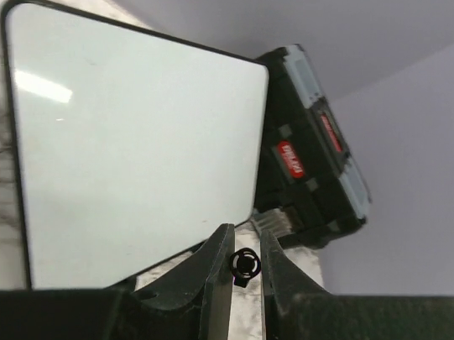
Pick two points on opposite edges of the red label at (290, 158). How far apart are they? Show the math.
Physical size ~ 7.9 cm
Edge pixels: (282, 142), (300, 177)
Apparent size = sqrt((300 - 282)**2 + (177 - 142)**2) = 39 px
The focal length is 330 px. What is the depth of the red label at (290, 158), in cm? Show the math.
Distance = focal length * physical size / apparent size = 330 * 7.9 / 39 = 66.8 cm
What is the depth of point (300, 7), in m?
0.663
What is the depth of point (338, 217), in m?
0.673
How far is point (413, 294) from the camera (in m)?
0.817
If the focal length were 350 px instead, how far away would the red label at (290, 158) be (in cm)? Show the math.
Distance = focal length * physical size / apparent size = 350 * 7.9 / 39 = 70.9 cm
